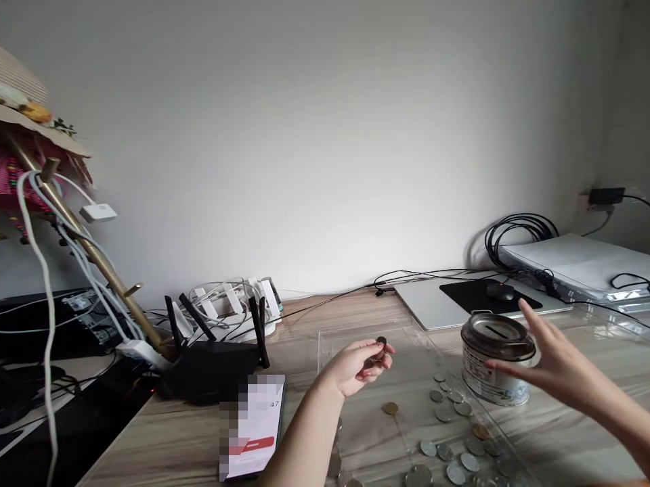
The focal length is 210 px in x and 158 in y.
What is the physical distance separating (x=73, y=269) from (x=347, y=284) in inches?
36.32

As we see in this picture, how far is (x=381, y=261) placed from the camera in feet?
2.54

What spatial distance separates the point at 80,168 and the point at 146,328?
621 mm

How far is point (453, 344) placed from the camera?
443 millimetres

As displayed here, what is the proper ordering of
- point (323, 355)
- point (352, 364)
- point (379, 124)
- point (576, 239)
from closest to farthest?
1. point (352, 364)
2. point (323, 355)
3. point (379, 124)
4. point (576, 239)

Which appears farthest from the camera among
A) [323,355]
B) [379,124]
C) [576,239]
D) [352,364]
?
[576,239]

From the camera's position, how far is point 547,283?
0.57 m

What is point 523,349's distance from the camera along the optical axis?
0.938 ft

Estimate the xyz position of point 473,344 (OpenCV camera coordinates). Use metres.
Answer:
(0.226, 0.204, 0.316)

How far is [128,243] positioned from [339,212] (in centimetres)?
85.1

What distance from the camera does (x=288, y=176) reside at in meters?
0.71

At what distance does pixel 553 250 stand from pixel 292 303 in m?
0.92

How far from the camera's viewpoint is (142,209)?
0.87 metres

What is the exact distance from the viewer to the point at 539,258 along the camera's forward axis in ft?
2.12

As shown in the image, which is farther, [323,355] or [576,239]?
[576,239]

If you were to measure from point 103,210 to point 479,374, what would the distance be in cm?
90.6

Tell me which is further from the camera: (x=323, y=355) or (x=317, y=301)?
(x=317, y=301)

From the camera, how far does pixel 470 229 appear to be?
0.74m

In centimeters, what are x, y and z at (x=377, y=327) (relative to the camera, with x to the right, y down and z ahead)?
(13.7, 29.1, 55.7)

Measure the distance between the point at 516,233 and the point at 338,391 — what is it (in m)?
0.89

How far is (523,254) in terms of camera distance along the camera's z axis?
68.6cm

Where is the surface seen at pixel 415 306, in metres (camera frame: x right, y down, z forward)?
(0.262, 0.240, 0.604)
